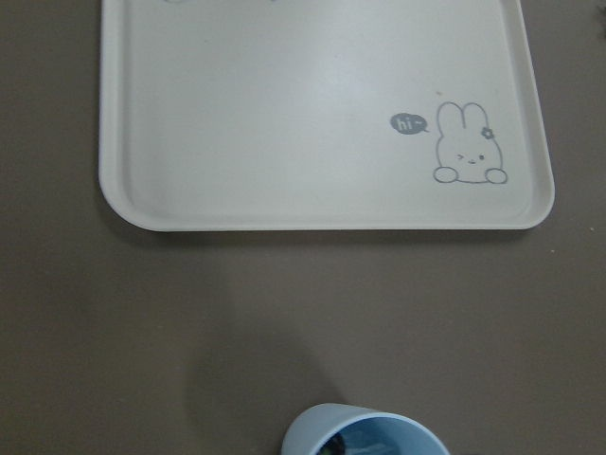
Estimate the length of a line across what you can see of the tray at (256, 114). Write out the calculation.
Physical span ≈ 31.6 cm
Opposite edges: (100, 115), (541, 115)
Span in pixels = 541 - 100 = 441 px
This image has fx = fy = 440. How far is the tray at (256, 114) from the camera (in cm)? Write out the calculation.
Depth = focal length × physical span / span in pixels = 440 × 31.6 / 441 = 31.5 cm
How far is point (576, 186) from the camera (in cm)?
33.9
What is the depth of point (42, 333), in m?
0.240
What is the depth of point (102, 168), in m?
0.259
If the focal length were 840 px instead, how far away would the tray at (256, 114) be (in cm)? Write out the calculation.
Depth = focal length × physical span / span in pixels = 840 × 31.6 / 441 = 60.2 cm
